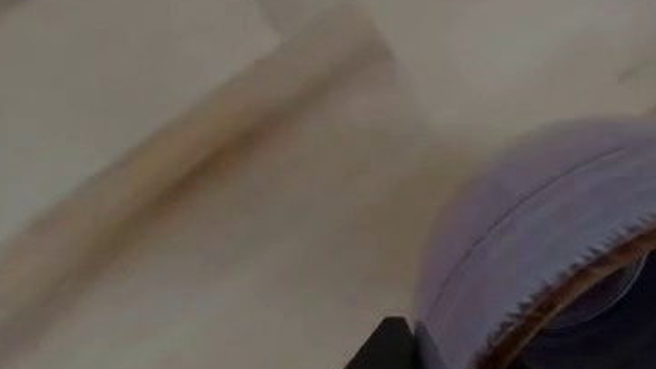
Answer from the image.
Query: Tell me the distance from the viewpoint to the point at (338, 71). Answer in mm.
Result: Roughly 175 mm
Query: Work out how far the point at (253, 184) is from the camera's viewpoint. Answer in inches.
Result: Roughly 6.8 in
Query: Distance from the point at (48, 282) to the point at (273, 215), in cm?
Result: Roughly 6.3 cm
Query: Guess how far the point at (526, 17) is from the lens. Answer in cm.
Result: Roughly 18.9 cm
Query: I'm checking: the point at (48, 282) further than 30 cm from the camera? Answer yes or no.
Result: No
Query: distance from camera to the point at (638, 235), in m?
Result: Roughly 0.069 m
